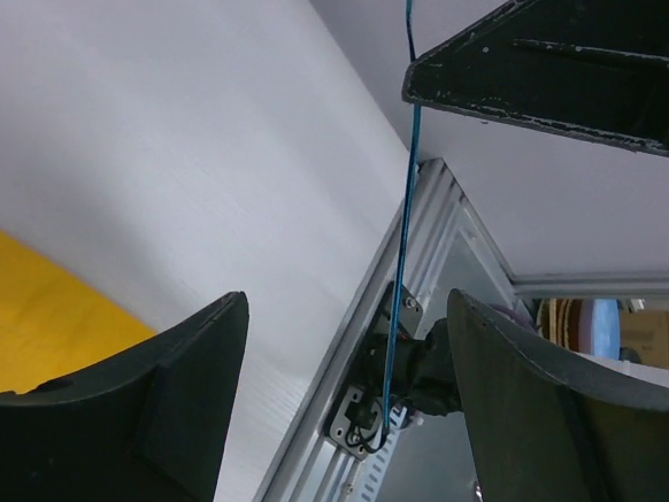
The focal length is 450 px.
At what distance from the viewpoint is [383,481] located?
51.8 centimetres

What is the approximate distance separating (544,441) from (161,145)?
35.4 centimetres

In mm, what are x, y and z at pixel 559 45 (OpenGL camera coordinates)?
(67, 61, -130)

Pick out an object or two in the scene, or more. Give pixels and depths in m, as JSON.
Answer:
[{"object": "aluminium frame rail", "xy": [435, 208], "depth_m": 0.634}]

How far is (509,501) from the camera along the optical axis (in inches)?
3.60

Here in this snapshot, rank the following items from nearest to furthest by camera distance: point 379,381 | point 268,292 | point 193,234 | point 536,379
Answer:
point 536,379
point 193,234
point 268,292
point 379,381

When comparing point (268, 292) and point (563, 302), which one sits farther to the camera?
point (563, 302)

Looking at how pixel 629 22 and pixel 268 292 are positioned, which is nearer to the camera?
pixel 629 22

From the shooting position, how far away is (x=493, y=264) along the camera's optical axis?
74.8cm

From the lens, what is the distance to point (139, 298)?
0.340 m

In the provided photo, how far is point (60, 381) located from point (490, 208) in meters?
0.689

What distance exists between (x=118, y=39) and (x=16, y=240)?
6.65 inches

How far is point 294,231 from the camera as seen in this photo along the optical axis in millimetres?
453

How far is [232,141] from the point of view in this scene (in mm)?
408

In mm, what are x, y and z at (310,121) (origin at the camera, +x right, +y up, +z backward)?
(-25, 139, -480)

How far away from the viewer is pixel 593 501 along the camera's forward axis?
0.064m

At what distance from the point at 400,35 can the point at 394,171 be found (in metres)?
0.163

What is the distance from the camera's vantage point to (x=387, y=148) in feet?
1.877
